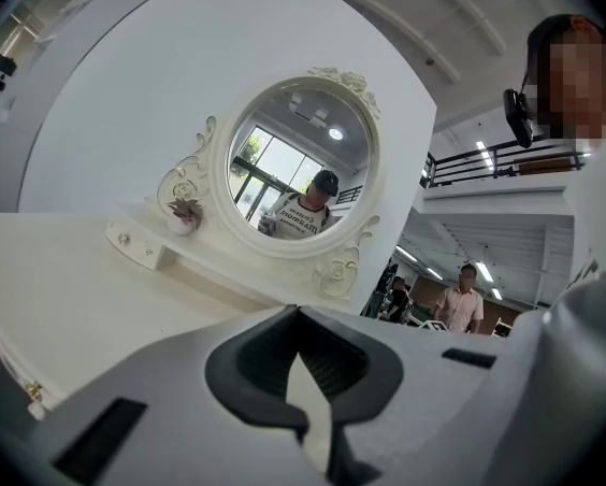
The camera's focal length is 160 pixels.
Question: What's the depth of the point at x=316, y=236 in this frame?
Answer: About 48.4 cm.

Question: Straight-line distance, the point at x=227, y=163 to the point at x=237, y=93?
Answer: About 23.3 cm.

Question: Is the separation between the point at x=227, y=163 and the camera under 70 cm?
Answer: Yes.

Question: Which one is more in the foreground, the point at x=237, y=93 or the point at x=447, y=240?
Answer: The point at x=237, y=93.

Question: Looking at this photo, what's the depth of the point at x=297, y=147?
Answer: About 45.8 cm.

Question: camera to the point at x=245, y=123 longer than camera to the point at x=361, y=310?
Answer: No.

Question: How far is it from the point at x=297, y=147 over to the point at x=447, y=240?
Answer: About 426.6 cm.

